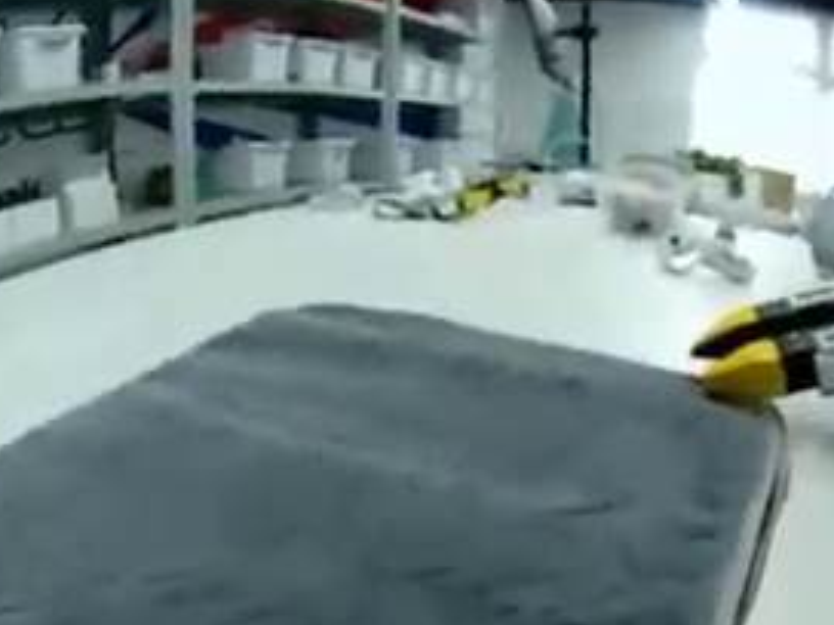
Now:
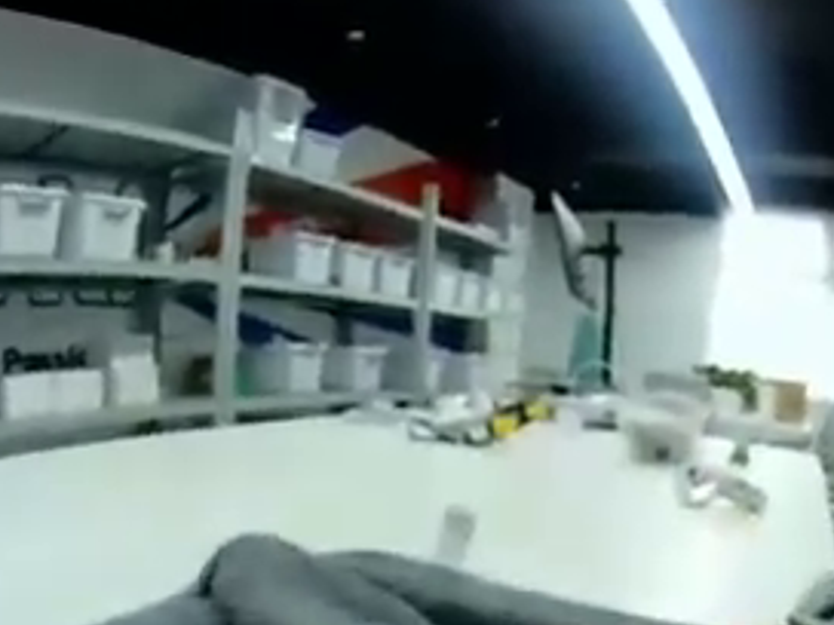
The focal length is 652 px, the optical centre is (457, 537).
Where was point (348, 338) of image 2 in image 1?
[312, 132]
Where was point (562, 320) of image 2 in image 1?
[537, 100]
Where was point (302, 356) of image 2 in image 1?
[264, 154]
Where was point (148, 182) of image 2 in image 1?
[87, 5]
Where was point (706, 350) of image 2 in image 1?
[690, 135]
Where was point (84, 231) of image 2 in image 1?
[23, 66]
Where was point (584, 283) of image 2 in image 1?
[558, 64]
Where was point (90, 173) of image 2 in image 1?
[23, 8]
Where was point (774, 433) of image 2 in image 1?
[761, 218]
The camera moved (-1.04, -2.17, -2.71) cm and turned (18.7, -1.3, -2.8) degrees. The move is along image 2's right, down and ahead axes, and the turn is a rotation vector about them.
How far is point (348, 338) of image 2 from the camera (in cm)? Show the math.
Match in image 1: (312, 132)
Lens distortion: too large to triangulate
Estimated depth ≈ 423.6 cm
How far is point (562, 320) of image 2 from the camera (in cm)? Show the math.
Match in image 1: (537, 100)
Lens distortion: too large to triangulate
Estimated depth ≈ 575.0 cm
